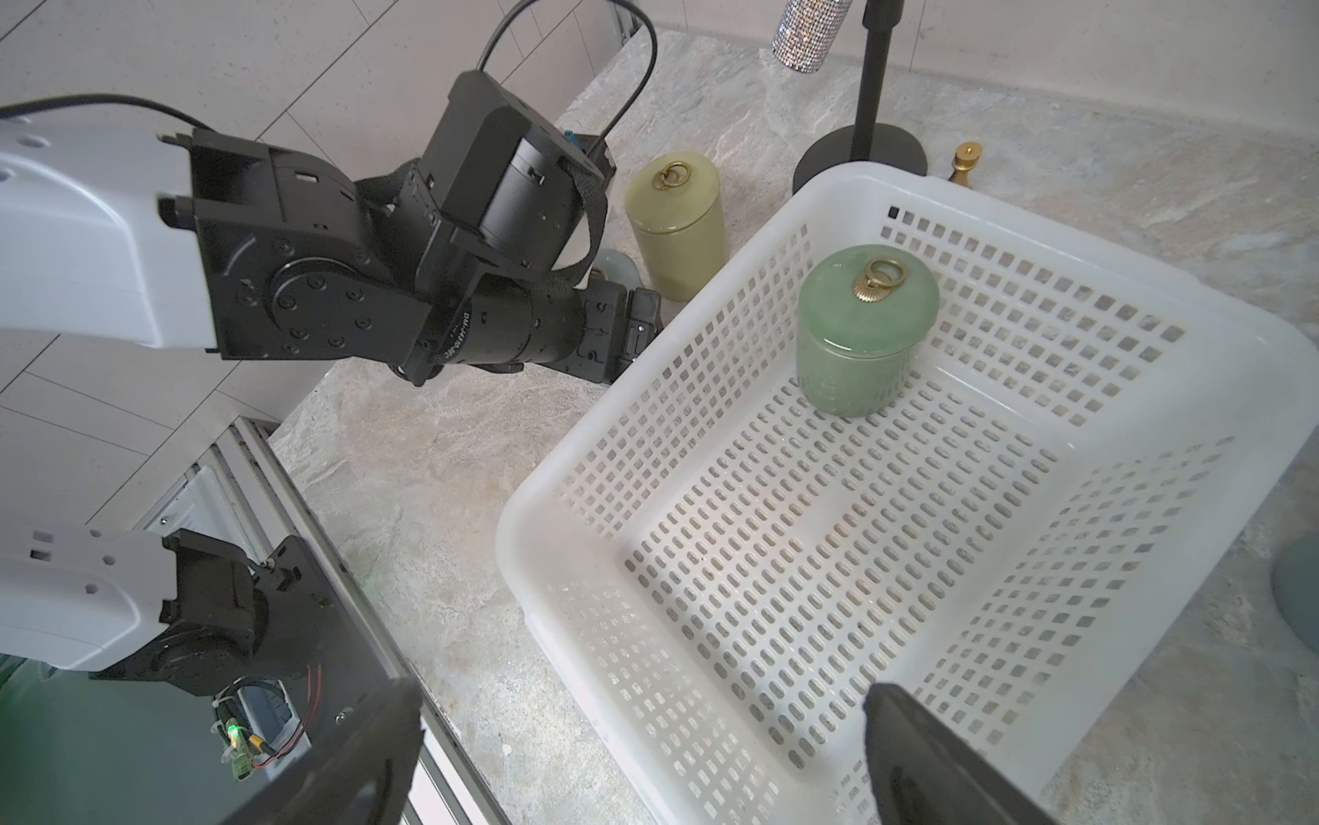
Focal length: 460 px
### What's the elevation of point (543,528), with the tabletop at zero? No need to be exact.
It's 10 cm up.

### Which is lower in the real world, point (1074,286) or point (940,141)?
It's point (940,141).

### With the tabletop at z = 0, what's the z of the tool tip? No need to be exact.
The tips are 25 cm up.

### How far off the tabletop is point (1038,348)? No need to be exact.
It's 4 cm up.

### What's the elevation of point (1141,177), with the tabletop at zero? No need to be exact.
It's 0 cm up.

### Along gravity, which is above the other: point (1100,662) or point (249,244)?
It's point (249,244).

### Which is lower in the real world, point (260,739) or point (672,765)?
It's point (260,739).

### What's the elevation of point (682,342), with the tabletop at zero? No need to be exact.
Its height is 10 cm.

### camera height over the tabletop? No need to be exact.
It's 36 cm up.

